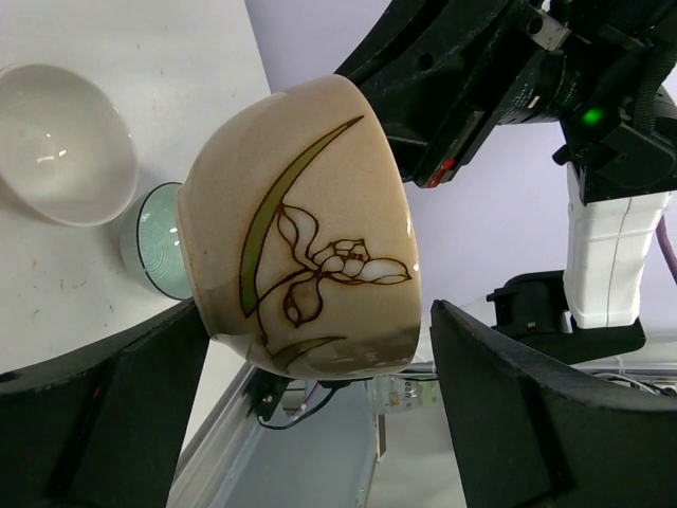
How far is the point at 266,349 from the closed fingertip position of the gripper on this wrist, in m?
0.032

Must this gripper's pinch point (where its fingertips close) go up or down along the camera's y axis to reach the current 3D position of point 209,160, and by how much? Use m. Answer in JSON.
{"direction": "up", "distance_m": 0.046}

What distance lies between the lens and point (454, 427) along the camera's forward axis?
0.386 feet

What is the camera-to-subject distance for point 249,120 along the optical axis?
11.8 centimetres

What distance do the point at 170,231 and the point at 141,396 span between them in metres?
0.352

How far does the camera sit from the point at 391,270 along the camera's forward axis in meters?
0.110

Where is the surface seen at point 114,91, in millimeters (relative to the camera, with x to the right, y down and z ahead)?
(-219, -163, 404)

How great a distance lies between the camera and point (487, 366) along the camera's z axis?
0.306 ft

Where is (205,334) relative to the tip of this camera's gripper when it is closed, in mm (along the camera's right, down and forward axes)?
(-39, 9, -9)

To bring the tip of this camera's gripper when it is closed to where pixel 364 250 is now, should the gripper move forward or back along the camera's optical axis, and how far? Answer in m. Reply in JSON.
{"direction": "back", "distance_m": 0.040}

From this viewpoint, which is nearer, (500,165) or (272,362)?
(272,362)

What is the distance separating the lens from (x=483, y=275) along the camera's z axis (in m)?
0.805

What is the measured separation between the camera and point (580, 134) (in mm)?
255

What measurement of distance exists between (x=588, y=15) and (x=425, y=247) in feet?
2.011

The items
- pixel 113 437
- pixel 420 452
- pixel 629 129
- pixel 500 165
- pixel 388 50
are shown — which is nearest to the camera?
pixel 113 437

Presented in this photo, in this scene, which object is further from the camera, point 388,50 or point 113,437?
point 388,50

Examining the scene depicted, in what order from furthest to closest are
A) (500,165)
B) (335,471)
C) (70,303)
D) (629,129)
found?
(335,471) → (500,165) → (70,303) → (629,129)

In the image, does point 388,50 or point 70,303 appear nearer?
point 388,50

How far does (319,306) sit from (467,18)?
13.4 cm

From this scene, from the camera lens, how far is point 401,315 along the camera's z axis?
115 mm

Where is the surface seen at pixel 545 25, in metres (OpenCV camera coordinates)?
(0.085, -0.094, 0.167)

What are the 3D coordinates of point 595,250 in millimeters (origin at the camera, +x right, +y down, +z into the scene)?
(212, -5, 338)

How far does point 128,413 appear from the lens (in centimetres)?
9.1

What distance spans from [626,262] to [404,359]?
31.1 centimetres

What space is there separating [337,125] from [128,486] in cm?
9.9

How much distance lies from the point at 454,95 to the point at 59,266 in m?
0.327

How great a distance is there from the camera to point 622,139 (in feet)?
0.785
